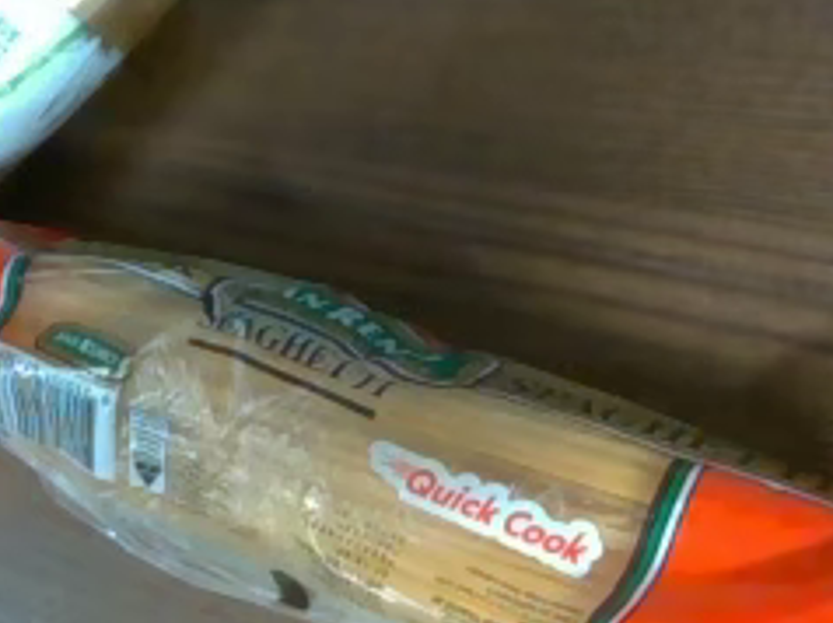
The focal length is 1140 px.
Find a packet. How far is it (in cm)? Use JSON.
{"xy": [348, 470], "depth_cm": 24.1}
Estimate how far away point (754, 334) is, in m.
0.269
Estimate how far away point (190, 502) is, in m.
0.267
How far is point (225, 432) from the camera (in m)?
0.260
